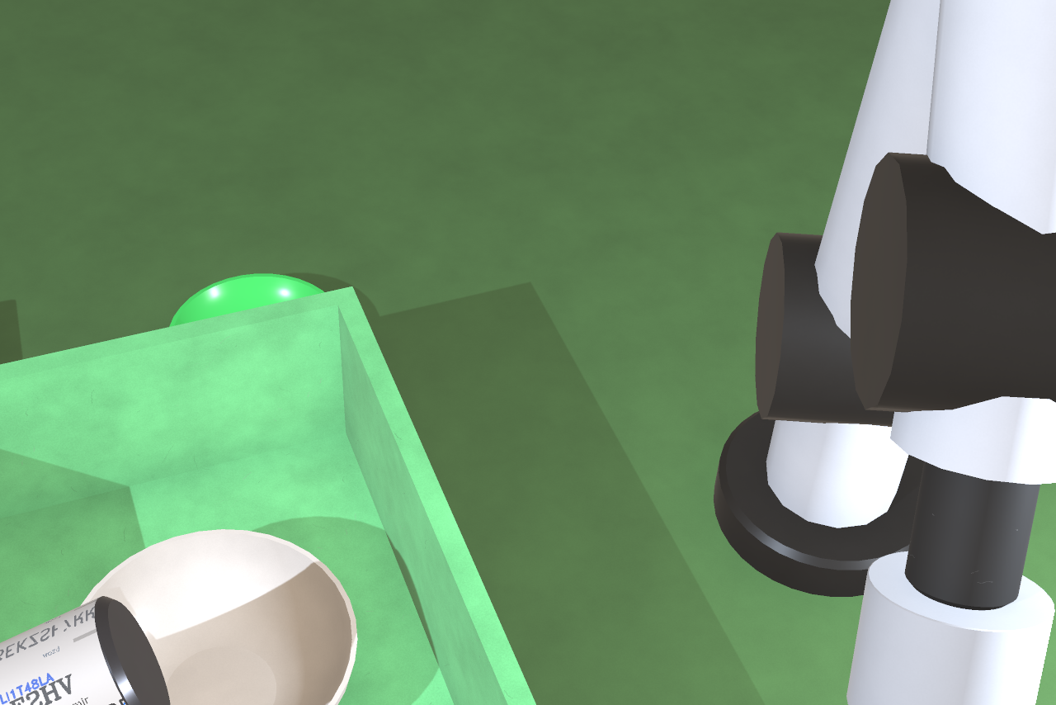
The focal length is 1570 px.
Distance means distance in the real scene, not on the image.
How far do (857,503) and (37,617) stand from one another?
0.494m

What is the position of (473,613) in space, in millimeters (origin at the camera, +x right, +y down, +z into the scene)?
(-28, 134, 805)

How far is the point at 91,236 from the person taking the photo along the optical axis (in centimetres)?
117.6

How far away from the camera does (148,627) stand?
910 mm

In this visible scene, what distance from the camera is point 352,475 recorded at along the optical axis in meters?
1.019

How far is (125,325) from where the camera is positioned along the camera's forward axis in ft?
3.646

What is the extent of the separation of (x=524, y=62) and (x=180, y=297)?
39.5 cm

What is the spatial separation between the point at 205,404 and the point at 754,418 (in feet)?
1.154

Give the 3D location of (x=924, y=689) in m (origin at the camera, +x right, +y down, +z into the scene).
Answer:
(0.169, 0.144, 0.670)

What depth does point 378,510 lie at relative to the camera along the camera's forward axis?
0.994 m

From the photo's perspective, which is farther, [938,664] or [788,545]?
[788,545]

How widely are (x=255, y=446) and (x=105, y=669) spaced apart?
31.1 cm

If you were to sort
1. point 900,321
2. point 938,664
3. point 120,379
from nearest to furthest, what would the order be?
point 900,321 < point 938,664 < point 120,379

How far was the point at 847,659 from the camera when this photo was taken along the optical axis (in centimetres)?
93.8

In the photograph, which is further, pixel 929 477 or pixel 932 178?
pixel 929 477

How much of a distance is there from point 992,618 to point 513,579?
0.365 meters

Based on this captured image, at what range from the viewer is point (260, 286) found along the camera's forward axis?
111.7 cm

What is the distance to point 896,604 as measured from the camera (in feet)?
2.210

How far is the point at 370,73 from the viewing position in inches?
52.63

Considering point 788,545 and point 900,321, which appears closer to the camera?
point 900,321

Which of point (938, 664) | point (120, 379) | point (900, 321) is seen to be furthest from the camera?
point (120, 379)

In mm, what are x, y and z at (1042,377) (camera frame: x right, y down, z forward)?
(202, 10, 617)

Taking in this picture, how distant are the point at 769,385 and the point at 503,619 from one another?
0.216 metres
